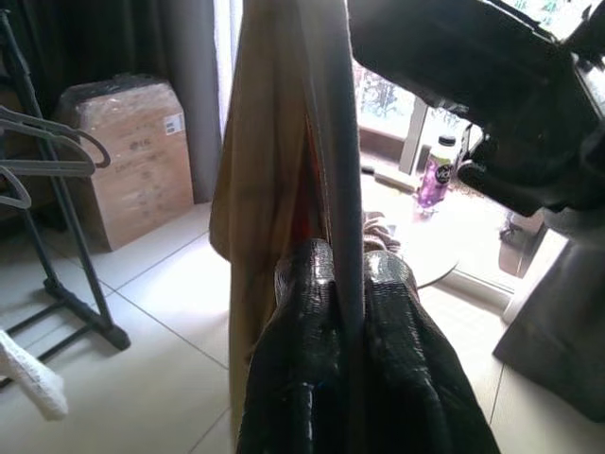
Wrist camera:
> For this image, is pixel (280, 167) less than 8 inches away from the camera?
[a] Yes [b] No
[a] Yes
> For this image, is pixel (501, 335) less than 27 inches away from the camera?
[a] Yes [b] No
[b] No
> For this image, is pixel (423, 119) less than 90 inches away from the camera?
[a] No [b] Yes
[b] Yes
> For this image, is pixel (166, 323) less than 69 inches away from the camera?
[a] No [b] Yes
[b] Yes
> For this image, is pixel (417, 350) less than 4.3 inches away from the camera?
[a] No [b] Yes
[b] Yes
